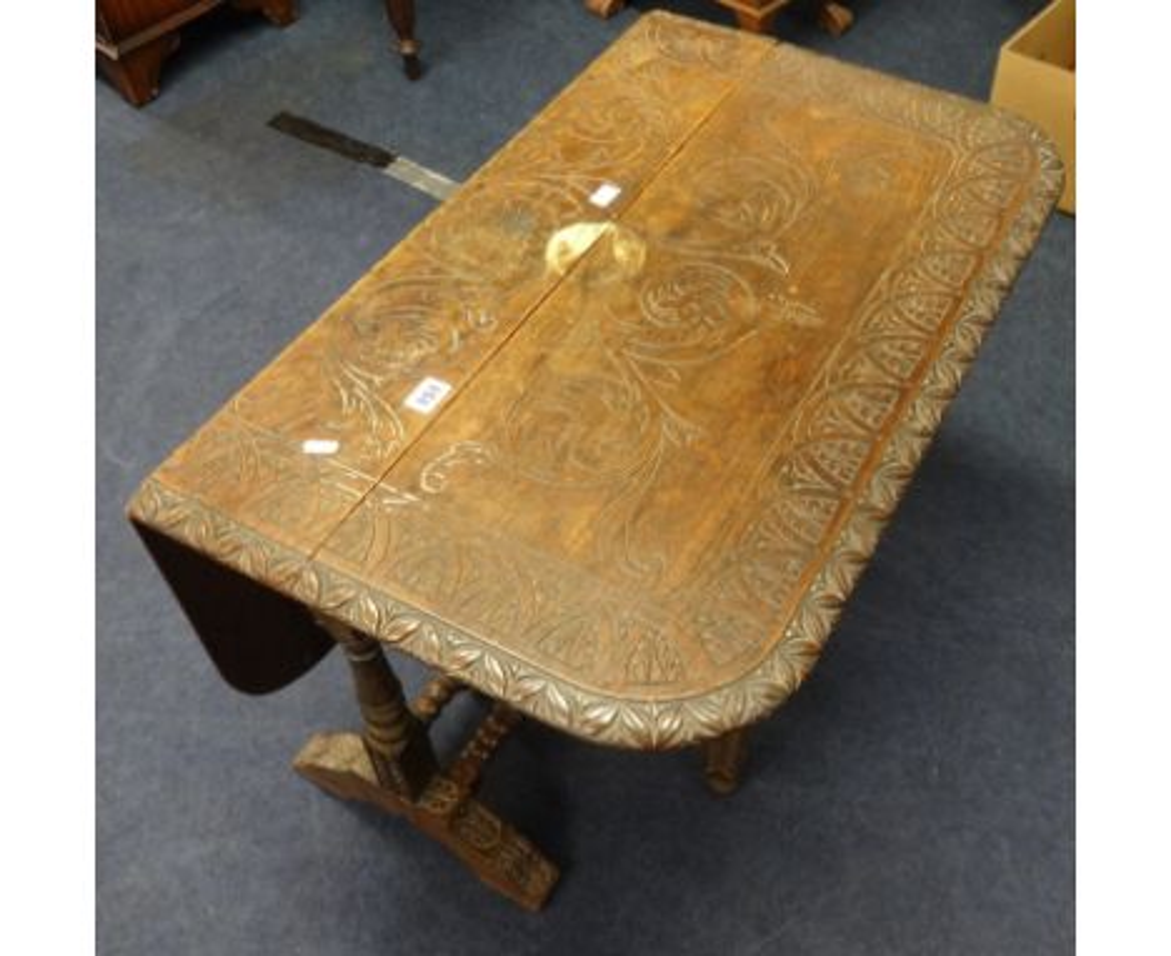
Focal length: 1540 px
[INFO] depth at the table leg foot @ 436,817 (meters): 1.70
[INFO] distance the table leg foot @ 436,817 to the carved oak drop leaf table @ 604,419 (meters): 0.54
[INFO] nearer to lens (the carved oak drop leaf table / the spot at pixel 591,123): carved oak drop leaf table
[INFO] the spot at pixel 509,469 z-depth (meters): 1.39
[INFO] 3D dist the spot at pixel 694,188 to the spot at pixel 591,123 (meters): 0.16
